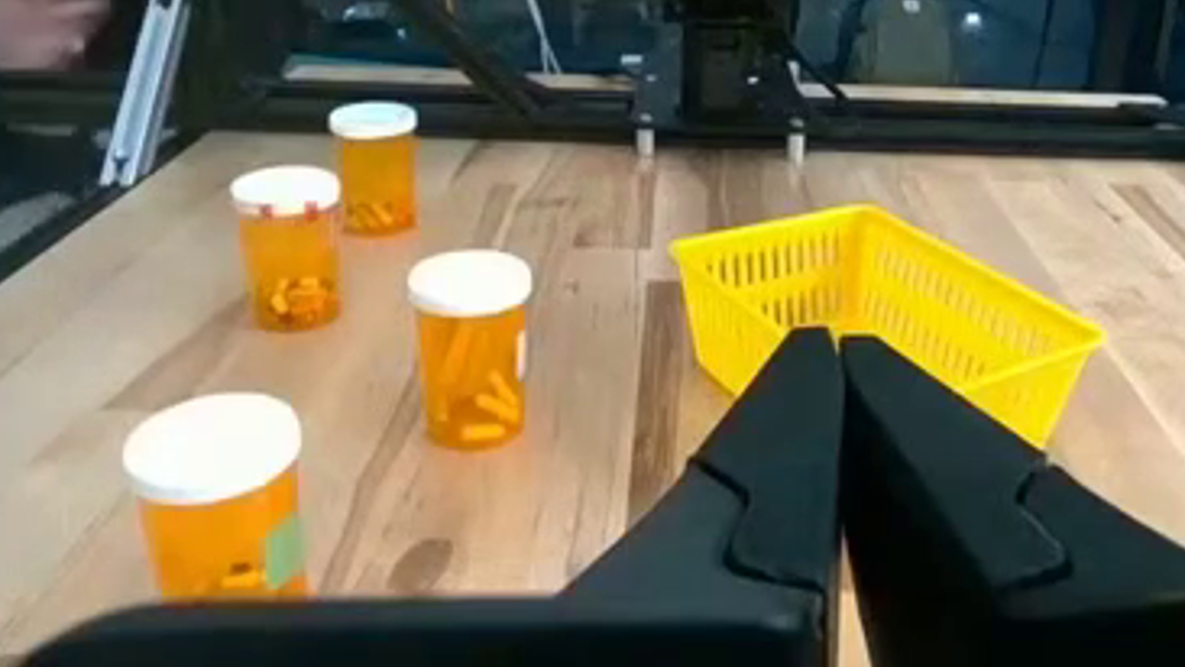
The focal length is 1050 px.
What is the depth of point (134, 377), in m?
0.44
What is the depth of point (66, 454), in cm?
38.8
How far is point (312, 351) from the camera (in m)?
0.47
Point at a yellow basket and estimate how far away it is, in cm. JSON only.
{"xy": [843, 270], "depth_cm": 50.4}
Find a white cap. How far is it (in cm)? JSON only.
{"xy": [208, 448], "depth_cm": 29.2}
